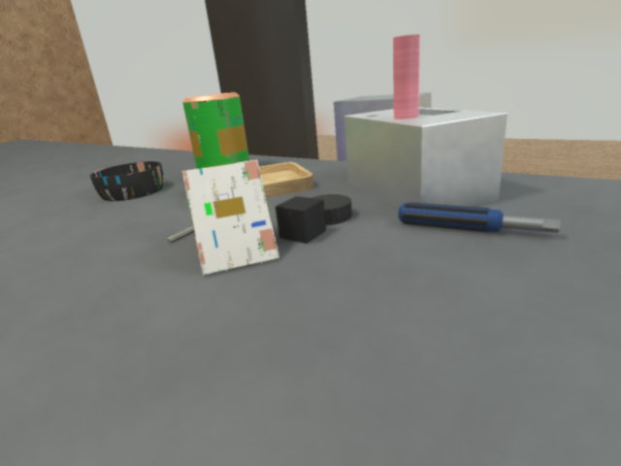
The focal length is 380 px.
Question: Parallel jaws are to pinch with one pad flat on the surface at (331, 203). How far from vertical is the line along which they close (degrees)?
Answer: 0 deg.

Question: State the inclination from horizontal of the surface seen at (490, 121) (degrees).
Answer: 89 deg.

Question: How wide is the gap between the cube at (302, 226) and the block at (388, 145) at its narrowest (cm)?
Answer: 8.0 cm.

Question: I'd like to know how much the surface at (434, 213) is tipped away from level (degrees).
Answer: 54 deg.

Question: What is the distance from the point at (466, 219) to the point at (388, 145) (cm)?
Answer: 10.5 cm.

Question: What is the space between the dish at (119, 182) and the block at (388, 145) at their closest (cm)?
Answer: 24.5 cm.

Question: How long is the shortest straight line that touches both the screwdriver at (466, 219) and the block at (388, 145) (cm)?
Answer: 0.4 cm.

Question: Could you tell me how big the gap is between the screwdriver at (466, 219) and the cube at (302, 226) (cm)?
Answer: 6.0 cm.

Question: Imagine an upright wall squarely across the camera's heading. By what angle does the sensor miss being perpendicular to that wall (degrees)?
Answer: 67 deg.

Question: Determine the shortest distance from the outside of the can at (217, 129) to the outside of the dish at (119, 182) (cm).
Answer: 4.3 cm.

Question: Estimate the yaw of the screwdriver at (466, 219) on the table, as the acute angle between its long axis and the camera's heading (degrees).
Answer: 59 deg.

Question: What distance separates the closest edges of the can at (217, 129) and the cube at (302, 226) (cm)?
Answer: 21.0 cm.

